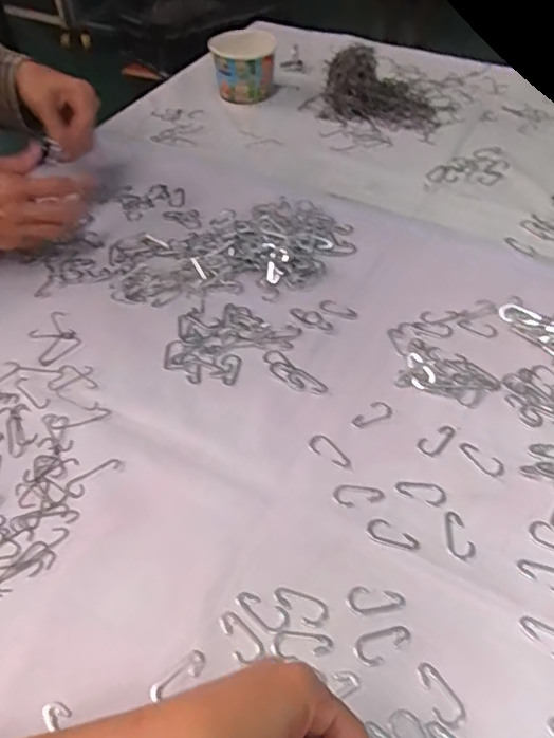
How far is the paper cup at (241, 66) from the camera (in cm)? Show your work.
Edges: (241, 30), (241, 104)
Physical size ≈ 10.7 cm
Apparent size = 104 − 30 = 74 px
Focal length ≈ 590 px
Depth = focal length × physical size ÷ apparent size = 590 × 10.7 ÷ 74 = 85.3 cm
